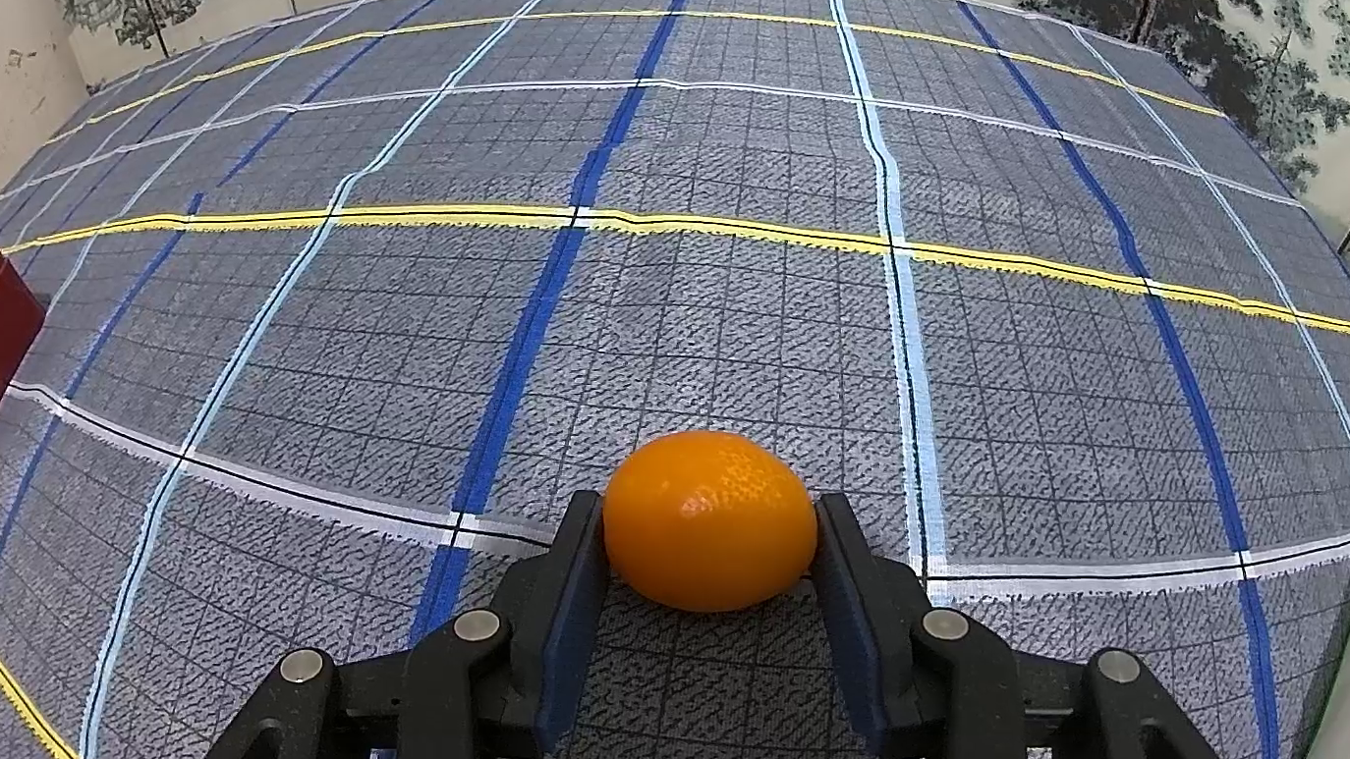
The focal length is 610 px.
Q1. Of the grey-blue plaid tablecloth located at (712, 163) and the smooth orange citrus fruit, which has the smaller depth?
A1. The smooth orange citrus fruit.

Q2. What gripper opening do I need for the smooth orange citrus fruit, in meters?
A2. Approximately 0.037 m.

